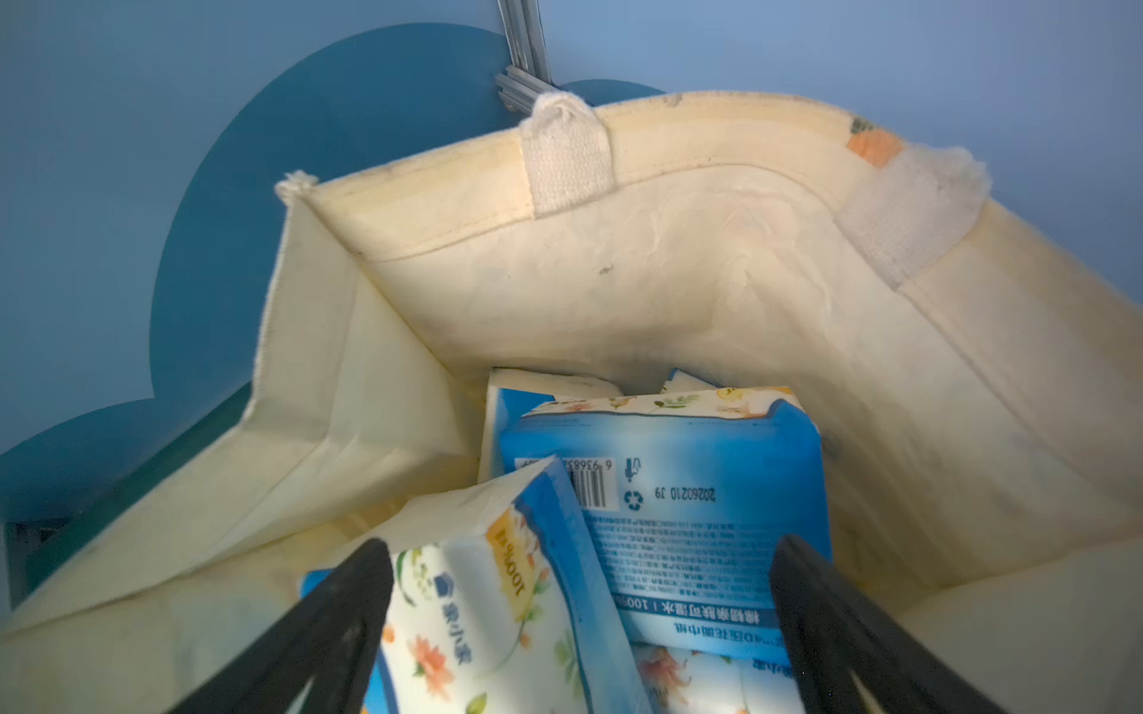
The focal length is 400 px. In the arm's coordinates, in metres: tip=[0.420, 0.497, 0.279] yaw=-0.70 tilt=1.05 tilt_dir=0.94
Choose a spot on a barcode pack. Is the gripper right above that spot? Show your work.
Barcode pack: at (668, 494)
Where the gripper would land: (592, 589)
Offset right in the picture ≈ 0.030 m
Offset up in the picture ≈ 0.029 m
Picture right, in the arm's axes = (cos(yaw), sin(yaw)) = (cos(-0.70), sin(-0.70)) = (0.765, -0.644)
Picture up, in the arm's axes = (-sin(yaw), cos(yaw)) = (0.644, 0.765)
Move = offset right · picture right + offset up · picture up = 0.030 · (0.765, -0.644) + 0.029 · (0.644, 0.765) = (0.042, 0.003) m
New position = tip + move = (0.420, 0.497) + (0.042, 0.003) = (0.462, 0.500) m
Distance to move = √(0.042² + 0.003²) = 0.042 m
Lined up (within 0.02 m)? 0.042 ≥ 0.02, so no
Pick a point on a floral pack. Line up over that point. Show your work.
Floral pack: at (483, 617)
Where the gripper would land: (592, 589)
Offset right in the picture ≈ -0.028 m
Offset up in the picture ≈ -0.008 m
Picture right, in the arm's axes = (cos(yaw), sin(yaw)) = (cos(-0.70), sin(-0.70)) = (0.765, -0.644)
Picture up, in the arm's axes = (-sin(yaw), cos(yaw)) = (0.644, 0.765)
Move = offset right · picture right + offset up · picture up = -0.028 · (0.765, -0.644) + (-0.008) · (0.644, 0.765) = (-0.027, 0.012) m
New position = tip + move = (0.420, 0.497) + (-0.027, 0.012) = (0.393, 0.509) m
Distance to move = √((-0.027)² + 0.012²) = 0.030 m
Lined up already (within 0.02 m)? 0.030 ≥ 0.02, so no
